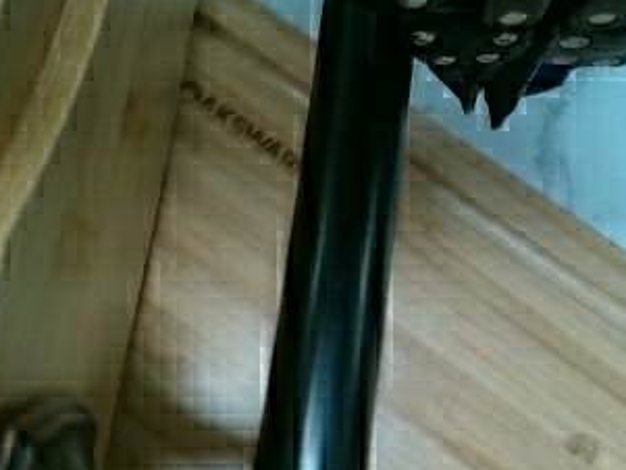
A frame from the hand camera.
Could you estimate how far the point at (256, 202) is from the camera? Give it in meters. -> approximately 0.203 m
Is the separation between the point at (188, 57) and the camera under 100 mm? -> nope
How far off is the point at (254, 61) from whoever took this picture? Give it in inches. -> approximately 8.3 in
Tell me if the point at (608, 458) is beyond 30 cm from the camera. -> nope
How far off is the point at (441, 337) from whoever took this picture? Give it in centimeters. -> approximately 19.8 cm
